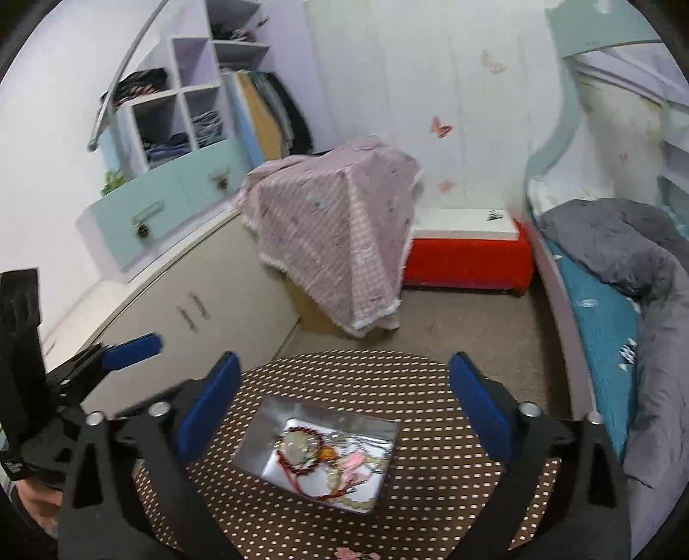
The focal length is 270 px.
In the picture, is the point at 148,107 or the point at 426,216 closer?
the point at 148,107

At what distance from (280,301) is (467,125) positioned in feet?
4.44

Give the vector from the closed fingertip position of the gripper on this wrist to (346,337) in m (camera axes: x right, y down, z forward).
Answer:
(0.012, 0.246, 1.202)

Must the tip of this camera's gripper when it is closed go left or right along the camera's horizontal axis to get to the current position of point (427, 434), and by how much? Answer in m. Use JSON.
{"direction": "right", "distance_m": 0.091}

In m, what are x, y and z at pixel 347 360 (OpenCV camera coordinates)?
(0.006, 0.111, 0.365)

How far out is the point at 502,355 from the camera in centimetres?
102.7

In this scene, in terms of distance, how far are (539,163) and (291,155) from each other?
4.462 feet

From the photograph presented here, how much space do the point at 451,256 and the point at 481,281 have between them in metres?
0.23

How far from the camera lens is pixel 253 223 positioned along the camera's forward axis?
1.02m

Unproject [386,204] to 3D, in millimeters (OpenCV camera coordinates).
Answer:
(188, -331, 1112)

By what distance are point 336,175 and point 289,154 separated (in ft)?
1.85

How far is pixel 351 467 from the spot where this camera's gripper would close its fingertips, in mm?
191

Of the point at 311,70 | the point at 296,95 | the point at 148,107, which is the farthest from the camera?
the point at 296,95

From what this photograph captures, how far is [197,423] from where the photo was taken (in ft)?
0.22

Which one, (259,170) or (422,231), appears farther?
(422,231)

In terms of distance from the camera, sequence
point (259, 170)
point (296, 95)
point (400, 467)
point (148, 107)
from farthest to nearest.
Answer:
1. point (296, 95)
2. point (259, 170)
3. point (148, 107)
4. point (400, 467)

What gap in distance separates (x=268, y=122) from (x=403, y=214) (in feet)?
2.62

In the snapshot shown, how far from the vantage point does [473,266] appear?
4.120ft

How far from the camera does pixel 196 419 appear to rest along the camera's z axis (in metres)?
0.07

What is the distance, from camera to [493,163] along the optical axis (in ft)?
3.94

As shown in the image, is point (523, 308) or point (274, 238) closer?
point (274, 238)

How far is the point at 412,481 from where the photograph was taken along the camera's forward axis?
208mm

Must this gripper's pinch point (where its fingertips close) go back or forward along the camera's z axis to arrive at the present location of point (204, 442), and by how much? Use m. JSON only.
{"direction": "back", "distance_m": 0.059}

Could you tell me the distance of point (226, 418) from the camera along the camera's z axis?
314 mm

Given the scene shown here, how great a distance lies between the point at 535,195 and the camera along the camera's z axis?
1.08 metres

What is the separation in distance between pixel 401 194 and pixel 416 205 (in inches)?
13.88

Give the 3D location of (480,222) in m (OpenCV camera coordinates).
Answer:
(0.720, -0.306, 1.242)
